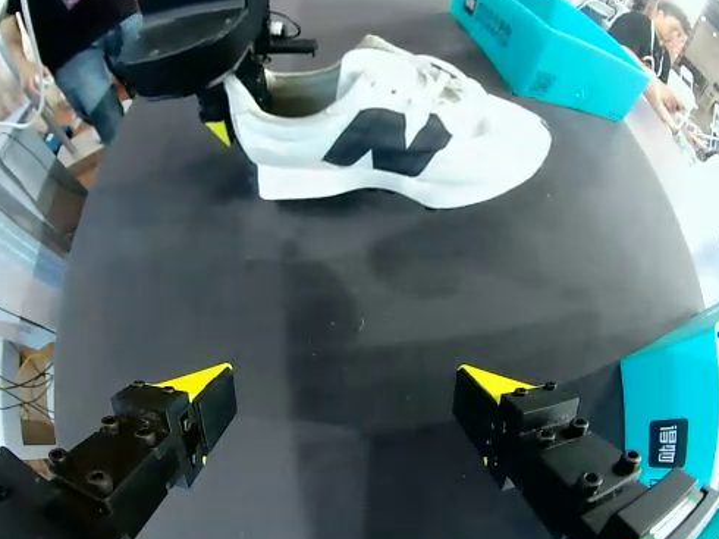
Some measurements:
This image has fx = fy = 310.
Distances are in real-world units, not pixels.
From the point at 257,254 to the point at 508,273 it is 24.3cm.
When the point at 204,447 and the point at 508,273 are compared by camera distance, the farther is the point at 508,273.
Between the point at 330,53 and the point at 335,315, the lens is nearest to the point at 335,315.
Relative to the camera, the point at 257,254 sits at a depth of 27.5cm.
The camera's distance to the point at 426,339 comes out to 25.4cm.
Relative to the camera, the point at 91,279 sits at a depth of 25.3cm.
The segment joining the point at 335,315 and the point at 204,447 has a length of 18.6cm.
